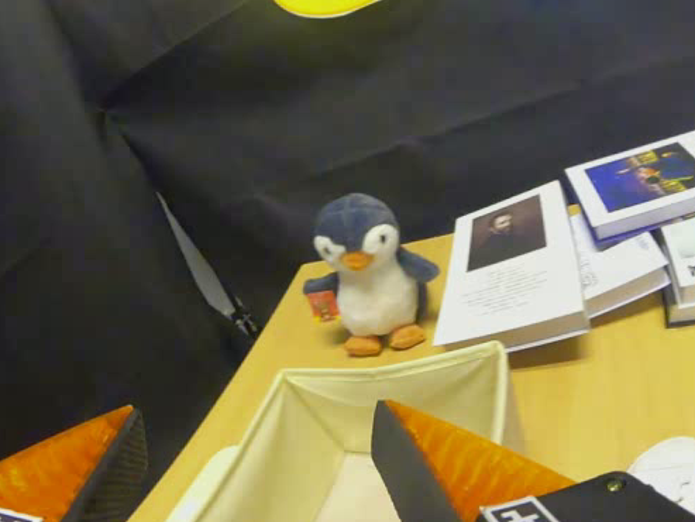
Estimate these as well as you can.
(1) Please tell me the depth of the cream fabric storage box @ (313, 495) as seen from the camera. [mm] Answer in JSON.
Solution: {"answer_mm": 396}
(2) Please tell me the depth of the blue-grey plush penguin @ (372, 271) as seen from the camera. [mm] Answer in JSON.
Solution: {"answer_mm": 561}
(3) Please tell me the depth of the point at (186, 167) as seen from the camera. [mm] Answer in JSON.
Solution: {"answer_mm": 950}
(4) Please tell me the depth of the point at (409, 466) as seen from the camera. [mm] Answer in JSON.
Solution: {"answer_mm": 115}
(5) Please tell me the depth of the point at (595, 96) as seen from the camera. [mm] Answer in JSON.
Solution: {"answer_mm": 649}
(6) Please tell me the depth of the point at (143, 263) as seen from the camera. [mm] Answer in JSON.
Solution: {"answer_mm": 920}
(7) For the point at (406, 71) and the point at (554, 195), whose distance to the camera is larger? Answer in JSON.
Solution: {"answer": "point at (406, 71)"}
